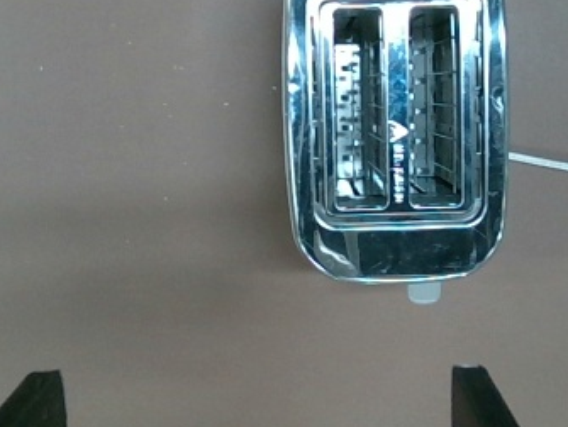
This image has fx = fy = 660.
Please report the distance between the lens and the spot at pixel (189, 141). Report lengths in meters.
approximately 0.635 m
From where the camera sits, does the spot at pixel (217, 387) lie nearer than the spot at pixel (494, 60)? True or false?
false
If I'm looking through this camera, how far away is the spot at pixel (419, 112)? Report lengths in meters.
approximately 0.515 m
